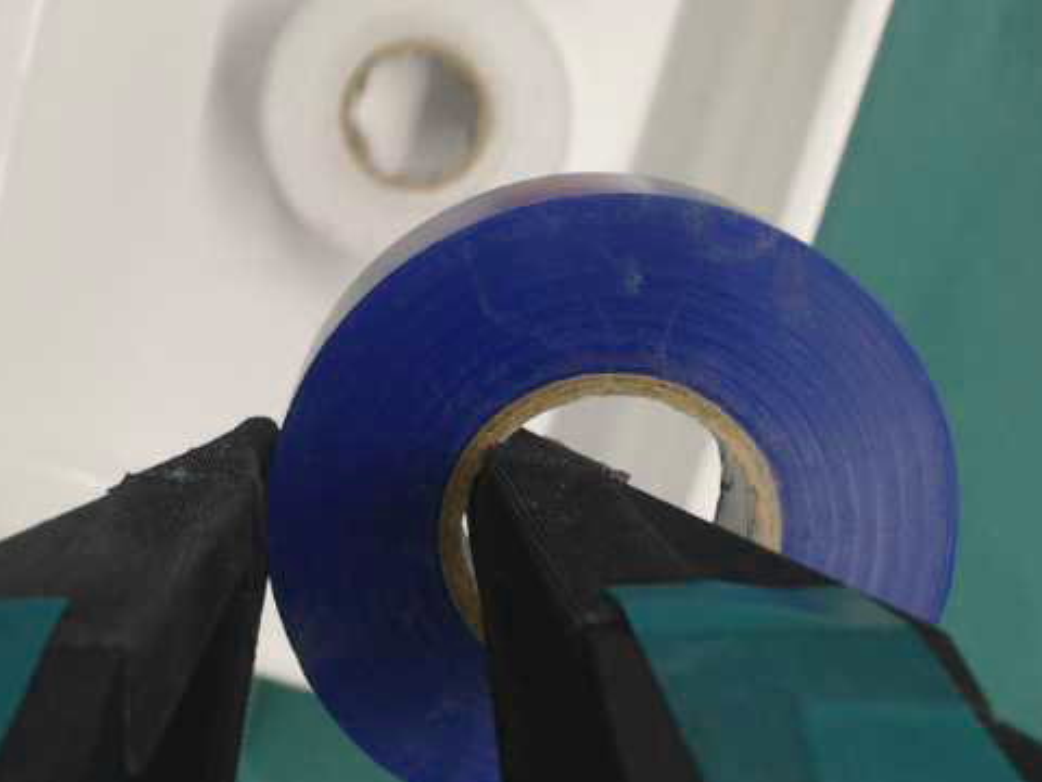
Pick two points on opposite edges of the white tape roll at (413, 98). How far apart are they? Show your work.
True span ~ 7.5 cm
Edge pixels: (268, 156), (544, 28)
Span in the image = sqrt((544 - 268)**2 + (156 - 28)**2) = 304 px
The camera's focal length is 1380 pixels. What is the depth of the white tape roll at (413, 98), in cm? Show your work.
Distance = focal length * true span / span in the image = 1380 * 7.5 / 304 = 34.0 cm
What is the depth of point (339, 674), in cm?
15.1
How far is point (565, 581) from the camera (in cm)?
10.6
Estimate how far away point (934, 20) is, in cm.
35.3
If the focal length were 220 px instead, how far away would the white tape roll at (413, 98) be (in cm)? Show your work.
Distance = focal length * true span / span in the image = 220 * 7.5 / 304 = 5.4 cm
